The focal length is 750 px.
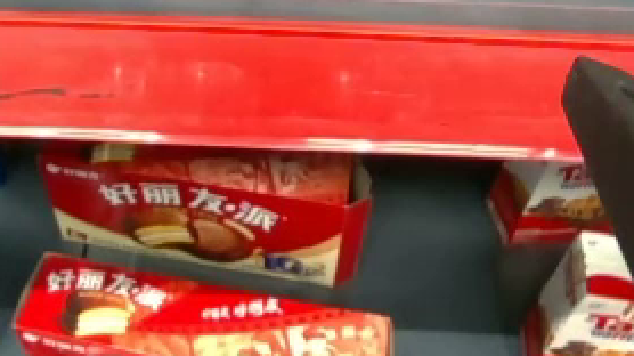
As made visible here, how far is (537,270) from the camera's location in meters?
0.677

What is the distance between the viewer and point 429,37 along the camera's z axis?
23.0 cm

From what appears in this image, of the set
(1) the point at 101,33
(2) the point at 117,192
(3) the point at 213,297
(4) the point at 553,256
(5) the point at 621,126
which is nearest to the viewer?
(5) the point at 621,126

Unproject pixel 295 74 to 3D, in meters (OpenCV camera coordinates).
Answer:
(-0.007, -0.033, 0.233)

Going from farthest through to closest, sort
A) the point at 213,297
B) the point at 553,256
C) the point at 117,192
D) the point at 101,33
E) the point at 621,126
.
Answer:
1. the point at 553,256
2. the point at 117,192
3. the point at 213,297
4. the point at 101,33
5. the point at 621,126

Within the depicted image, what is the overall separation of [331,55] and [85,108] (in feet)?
0.265

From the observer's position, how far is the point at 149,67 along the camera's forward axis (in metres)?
0.229

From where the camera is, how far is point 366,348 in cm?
49.3

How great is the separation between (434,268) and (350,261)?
8.3cm

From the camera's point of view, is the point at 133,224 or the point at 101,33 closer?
the point at 101,33

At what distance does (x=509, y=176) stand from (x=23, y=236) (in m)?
0.431

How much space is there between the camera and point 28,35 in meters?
0.222

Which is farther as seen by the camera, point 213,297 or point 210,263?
point 210,263

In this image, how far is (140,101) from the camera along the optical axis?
23.5cm

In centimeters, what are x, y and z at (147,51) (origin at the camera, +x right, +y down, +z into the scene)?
(-5.3, -3.9, 22.7)

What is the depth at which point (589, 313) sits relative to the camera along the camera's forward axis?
53.4 centimetres

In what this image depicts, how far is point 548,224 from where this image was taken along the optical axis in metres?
0.667

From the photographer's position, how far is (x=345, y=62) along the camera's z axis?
0.233 metres

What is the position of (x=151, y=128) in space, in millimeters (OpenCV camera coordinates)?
(-54, -16, 240)

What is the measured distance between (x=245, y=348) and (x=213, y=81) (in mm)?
294

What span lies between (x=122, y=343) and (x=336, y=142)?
30.3 cm

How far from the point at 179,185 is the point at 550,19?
382 mm

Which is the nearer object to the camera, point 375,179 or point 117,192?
point 117,192
